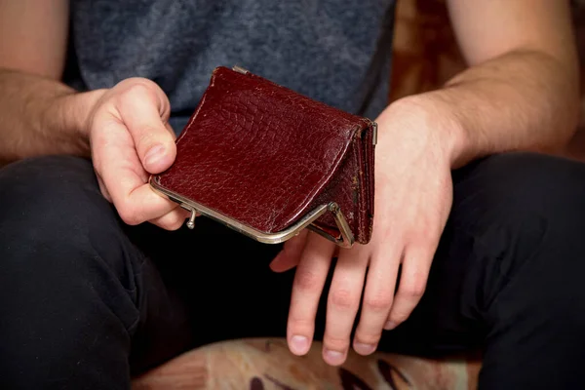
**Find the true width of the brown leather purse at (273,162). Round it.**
11 centimeters

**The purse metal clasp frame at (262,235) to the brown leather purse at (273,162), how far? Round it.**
5 centimeters

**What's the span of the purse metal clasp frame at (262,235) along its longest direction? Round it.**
11 centimeters

